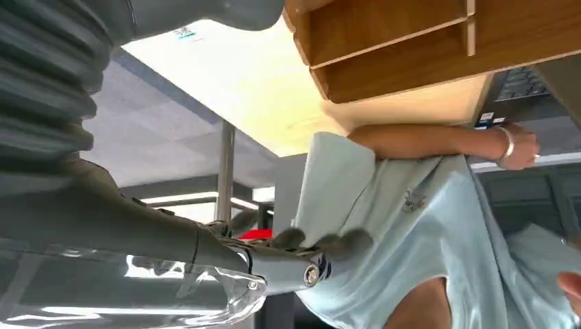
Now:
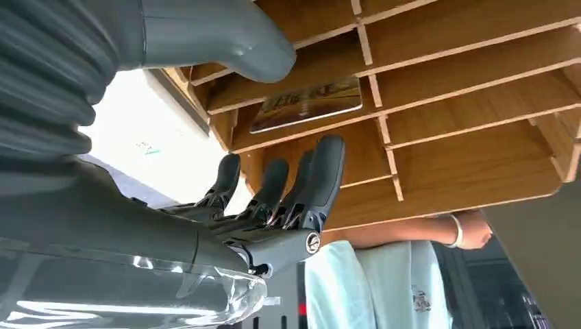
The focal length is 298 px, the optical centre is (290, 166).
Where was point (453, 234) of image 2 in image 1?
[502, 148]
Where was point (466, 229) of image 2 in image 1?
[517, 143]
